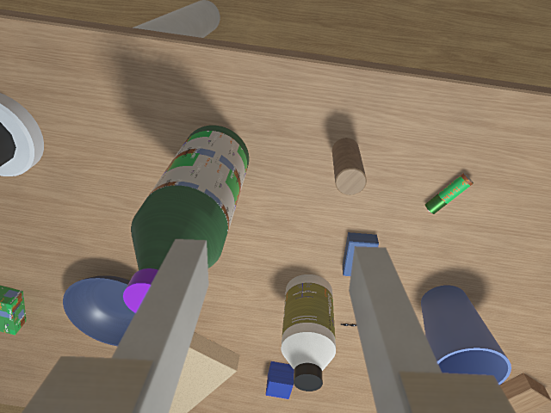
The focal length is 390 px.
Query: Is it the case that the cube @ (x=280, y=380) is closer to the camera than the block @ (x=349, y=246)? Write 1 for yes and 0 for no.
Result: 0
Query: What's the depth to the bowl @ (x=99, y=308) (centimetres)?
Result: 54.7 cm
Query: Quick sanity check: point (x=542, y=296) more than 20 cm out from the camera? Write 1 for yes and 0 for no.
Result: 1
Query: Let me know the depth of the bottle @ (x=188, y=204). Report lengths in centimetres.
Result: 27.1 cm
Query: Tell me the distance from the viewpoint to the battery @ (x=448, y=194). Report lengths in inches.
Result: 15.6 in
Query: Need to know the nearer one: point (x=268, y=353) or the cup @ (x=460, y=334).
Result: the cup @ (x=460, y=334)
